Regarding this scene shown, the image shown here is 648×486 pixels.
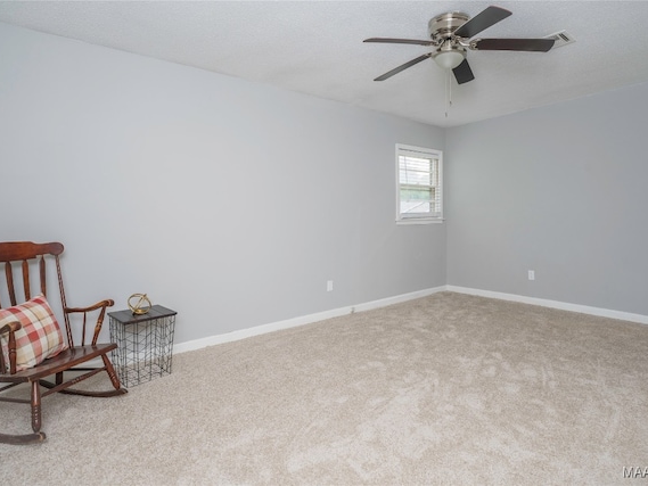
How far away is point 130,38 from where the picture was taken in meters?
2.57

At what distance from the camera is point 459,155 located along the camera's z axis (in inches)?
205

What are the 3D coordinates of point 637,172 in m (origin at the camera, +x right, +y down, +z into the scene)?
(3.14, -0.71, 3.62)

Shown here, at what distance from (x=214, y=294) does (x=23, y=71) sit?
2023 millimetres

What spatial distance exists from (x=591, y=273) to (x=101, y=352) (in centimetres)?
463

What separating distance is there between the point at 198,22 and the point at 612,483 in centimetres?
324

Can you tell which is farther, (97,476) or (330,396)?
(330,396)

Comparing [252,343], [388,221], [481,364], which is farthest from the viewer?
[388,221]

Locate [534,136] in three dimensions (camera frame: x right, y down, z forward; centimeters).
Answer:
(254, -129, 438)

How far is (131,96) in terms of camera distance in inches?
110

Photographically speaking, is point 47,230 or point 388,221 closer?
point 47,230

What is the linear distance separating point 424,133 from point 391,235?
1.54 metres

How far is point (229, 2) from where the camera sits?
2164mm

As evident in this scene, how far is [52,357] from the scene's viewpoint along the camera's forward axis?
2.09m

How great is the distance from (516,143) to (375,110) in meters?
1.84

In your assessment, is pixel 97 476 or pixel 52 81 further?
pixel 52 81

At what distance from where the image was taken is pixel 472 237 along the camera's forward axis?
16.8 ft

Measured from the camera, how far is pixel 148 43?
8.71 ft

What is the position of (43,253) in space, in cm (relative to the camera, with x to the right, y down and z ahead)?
(-179, 7, 240)

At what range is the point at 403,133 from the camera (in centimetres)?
474

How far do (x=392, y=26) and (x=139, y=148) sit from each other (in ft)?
6.69

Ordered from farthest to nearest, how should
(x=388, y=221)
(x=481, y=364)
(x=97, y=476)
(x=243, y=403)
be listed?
1. (x=388, y=221)
2. (x=481, y=364)
3. (x=243, y=403)
4. (x=97, y=476)

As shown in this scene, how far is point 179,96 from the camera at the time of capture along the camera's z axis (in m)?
3.01
